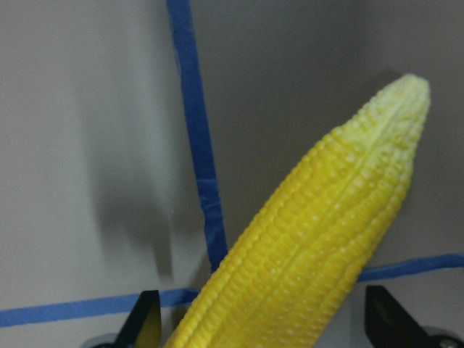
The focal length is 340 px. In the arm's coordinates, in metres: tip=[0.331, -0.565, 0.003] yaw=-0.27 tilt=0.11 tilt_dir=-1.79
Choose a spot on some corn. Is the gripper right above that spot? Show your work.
Corn: pixel (284, 279)
Going straight down, the gripper lands at: (259, 295)
Offset right in the image ≈ 0.007 m
Offset up in the image ≈ 0.024 m
Image right, in the arm's axes = (cos(yaw), sin(yaw)) = (cos(-0.27), sin(-0.27)) = (0.964, -0.267)
Image up, in the arm's axes = (-sin(yaw), cos(yaw)) = (0.267, 0.964)
Move = offset right × image right + offset up × image up = 0.007 × (0.964, -0.267) + 0.024 × (0.267, 0.964) = (0.013, 0.021) m
Goal = tip + move = (0.331, -0.565) + (0.013, 0.021) = (0.344, -0.544) m
Length of the move = √(0.013² + 0.021²) = 0.025 m
Lined up (within 0.02 m)? 0.025 ≥ 0.02, so no
